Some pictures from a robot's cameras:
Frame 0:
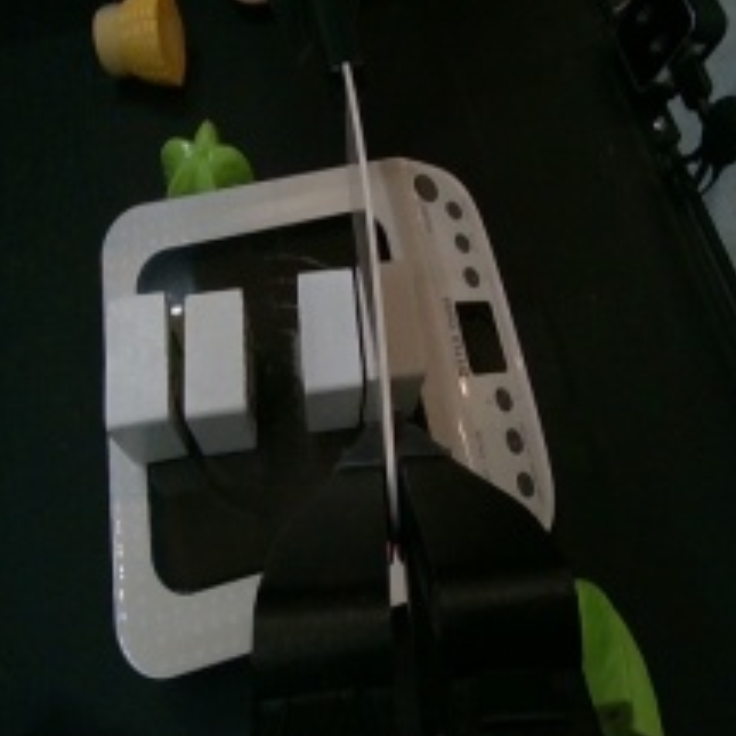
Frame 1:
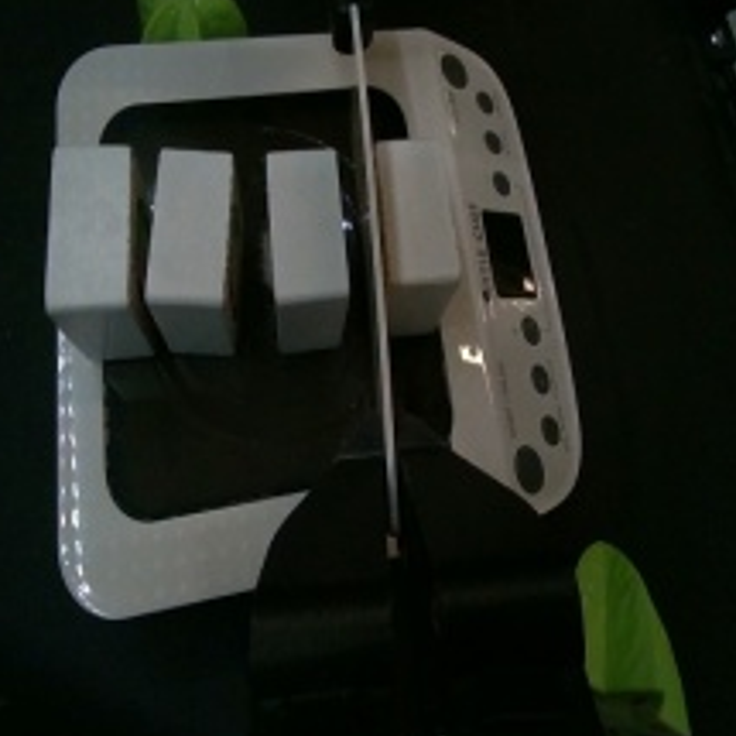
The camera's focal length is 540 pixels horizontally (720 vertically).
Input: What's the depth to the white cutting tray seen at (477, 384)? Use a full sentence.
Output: The z-distance from the camera to the white cutting tray seen at (477, 384) is 18.5 centimetres.
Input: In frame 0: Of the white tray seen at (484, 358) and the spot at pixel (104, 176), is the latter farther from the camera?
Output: Yes
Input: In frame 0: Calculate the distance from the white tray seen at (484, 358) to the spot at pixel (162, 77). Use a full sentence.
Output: The real-world distance between the white tray seen at (484, 358) and the spot at pixel (162, 77) is approximately 20.6 centimetres.
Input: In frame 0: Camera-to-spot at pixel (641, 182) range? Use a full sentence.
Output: Along the camera's viewing axis, the spot at pixel (641, 182) is 30.1 centimetres out.
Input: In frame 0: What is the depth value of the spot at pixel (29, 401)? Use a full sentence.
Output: Looking through the camera, the spot at pixel (29, 401) is about 24.3 centimetres away.
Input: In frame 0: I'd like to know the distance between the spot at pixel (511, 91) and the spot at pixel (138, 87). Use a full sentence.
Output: The segment joining the spot at pixel (511, 91) and the spot at pixel (138, 87) has a length of 21.4 centimetres.
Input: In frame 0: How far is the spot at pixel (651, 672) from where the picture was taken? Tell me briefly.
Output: The spot at pixel (651, 672) sits 22.7 centimetres from the camera.
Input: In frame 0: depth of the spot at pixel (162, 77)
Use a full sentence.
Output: From where the picture was taken, the spot at pixel (162, 77) is about 28.8 centimetres away.
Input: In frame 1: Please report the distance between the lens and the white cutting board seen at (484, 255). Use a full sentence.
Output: The scene depth at the white cutting board seen at (484, 255) is 19.7 centimetres.
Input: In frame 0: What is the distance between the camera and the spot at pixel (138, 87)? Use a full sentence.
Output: The spot at pixel (138, 87) has a depth from the camera of 29.8 centimetres.
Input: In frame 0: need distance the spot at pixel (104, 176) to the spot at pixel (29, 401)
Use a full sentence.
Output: Taking depth into account, the spot at pixel (104, 176) and the spot at pixel (29, 401) are 9.6 centimetres apart.
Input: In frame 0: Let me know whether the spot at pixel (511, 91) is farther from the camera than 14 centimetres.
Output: Yes
